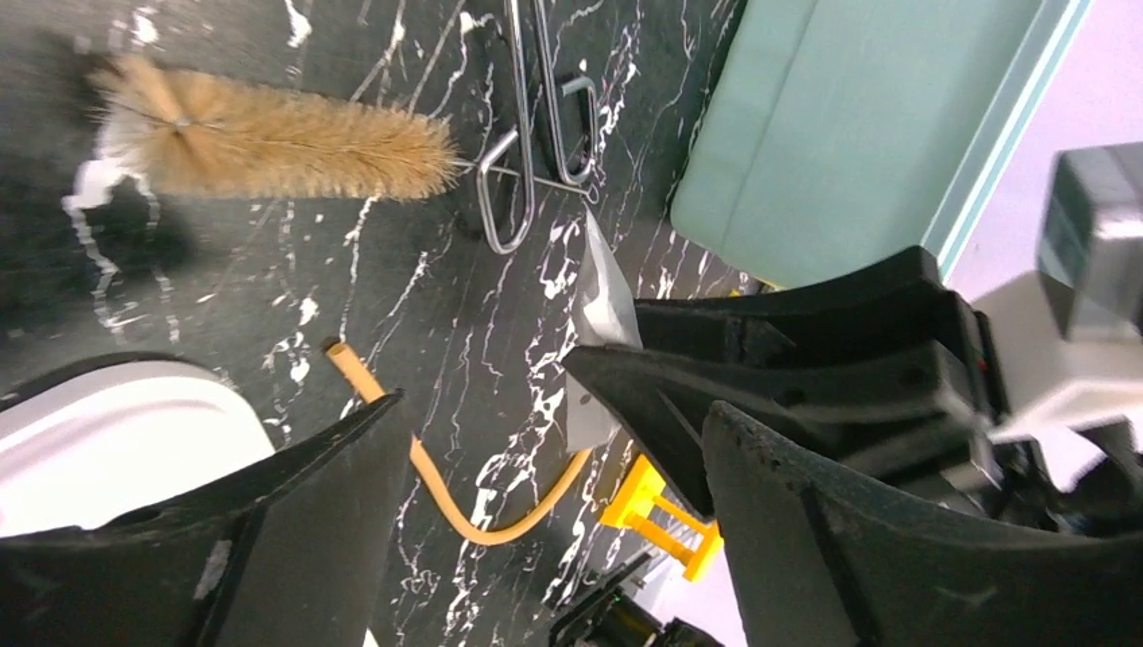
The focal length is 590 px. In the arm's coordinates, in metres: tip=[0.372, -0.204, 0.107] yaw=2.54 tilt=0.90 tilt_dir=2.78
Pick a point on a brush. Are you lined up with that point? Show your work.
Brush: at (224, 138)
Going straight down, the gripper lands at: (346, 275)
Gap right in the image ≈ -0.032 m
Gap up in the image ≈ 0.062 m
Image right, in the arm's axes = (cos(yaw), sin(yaw)) = (cos(2.54), sin(2.54)) = (-0.824, 0.566)
Image up, in the arm's axes = (-sin(yaw), cos(yaw)) = (-0.566, -0.824)
Move = gap right * image right + gap up * image up = -0.032 * (-0.824, 0.566) + 0.062 * (-0.566, -0.824) = (-0.009, -0.069) m
Goal = tip + move = (0.372, -0.204) + (-0.009, -0.069) = (0.363, -0.273) m
Distance to move = sqrt((-0.009)^2 + (-0.069)^2) = 0.070 m
Lined up (within 0.02 m)? 0.070 >= 0.02, so no
